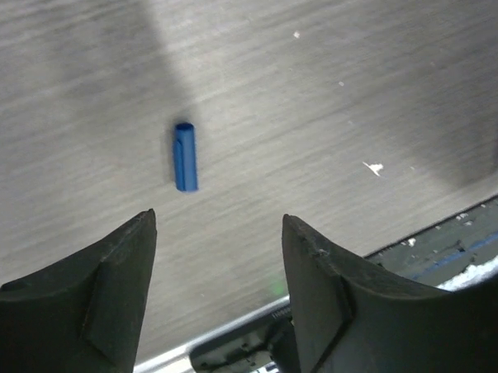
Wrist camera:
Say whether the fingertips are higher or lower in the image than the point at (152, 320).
Higher
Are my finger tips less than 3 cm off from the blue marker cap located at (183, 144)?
No
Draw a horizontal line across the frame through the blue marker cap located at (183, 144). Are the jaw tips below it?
Yes
